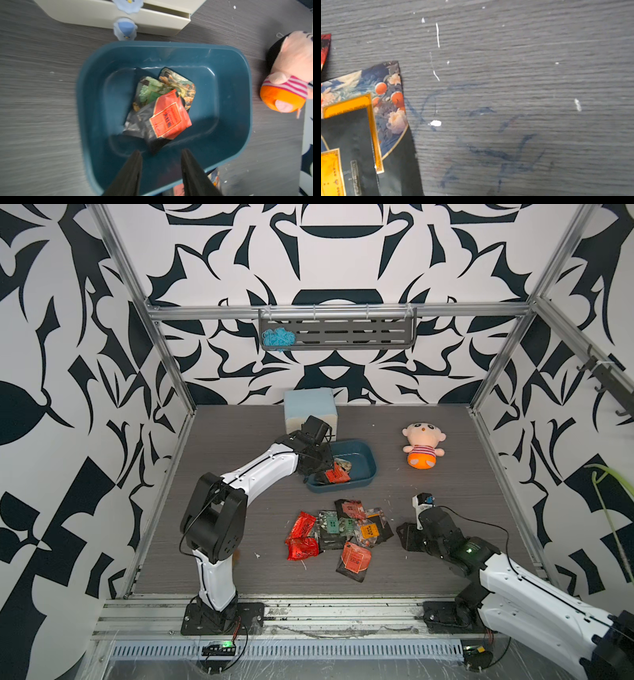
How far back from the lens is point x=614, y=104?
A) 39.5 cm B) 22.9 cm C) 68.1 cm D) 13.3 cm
D)
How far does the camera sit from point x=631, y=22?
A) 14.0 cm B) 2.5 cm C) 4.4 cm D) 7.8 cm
A)
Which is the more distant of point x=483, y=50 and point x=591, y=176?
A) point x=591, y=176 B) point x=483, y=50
B)
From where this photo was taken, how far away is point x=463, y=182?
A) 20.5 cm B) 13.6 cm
B)
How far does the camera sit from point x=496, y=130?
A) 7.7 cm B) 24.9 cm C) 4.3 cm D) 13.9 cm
D)
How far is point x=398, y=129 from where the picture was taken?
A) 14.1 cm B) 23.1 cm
A)
